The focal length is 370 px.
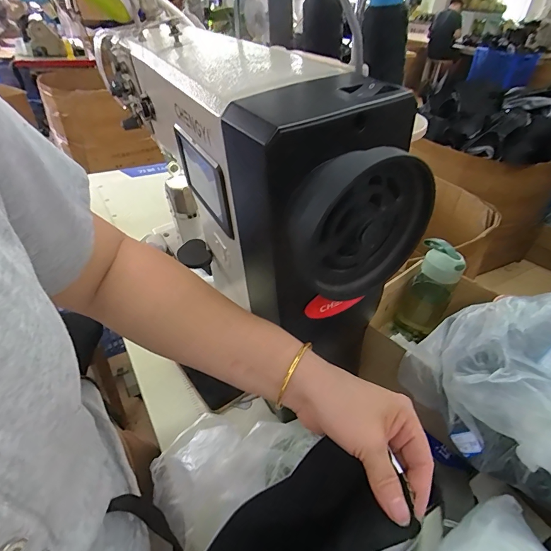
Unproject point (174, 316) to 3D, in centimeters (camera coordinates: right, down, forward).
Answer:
(-8.4, 3.4, 30.9)

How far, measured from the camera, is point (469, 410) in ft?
1.322

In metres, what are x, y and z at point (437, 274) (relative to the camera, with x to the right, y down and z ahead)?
(0.255, -0.001, 0.579)

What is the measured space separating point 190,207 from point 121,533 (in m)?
0.548

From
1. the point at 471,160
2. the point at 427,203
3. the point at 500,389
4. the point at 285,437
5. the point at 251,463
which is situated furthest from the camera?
the point at 471,160

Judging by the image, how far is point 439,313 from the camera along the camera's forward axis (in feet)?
2.121

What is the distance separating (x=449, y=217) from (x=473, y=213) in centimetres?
8.9

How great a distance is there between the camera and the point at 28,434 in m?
0.132

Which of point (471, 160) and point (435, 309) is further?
point (471, 160)

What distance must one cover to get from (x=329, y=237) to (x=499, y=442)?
31.2 centimetres

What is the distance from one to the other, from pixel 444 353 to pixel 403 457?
0.685 ft

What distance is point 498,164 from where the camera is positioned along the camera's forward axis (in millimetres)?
1936

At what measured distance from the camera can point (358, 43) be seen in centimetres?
31.3

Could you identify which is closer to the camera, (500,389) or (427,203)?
(427,203)

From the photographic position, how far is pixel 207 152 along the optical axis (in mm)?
343

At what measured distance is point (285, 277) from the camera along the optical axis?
1.038ft

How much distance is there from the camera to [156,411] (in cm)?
53.6

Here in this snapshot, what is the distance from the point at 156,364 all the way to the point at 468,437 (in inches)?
17.30

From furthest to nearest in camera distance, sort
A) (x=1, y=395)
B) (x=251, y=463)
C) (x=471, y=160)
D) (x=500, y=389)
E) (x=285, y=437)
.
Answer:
(x=471, y=160), (x=285, y=437), (x=251, y=463), (x=500, y=389), (x=1, y=395)

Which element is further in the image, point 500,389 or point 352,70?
point 500,389

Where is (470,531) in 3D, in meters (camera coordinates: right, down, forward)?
(0.172, 0.226, 0.325)

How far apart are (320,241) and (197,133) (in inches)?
7.00

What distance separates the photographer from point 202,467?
0.384m
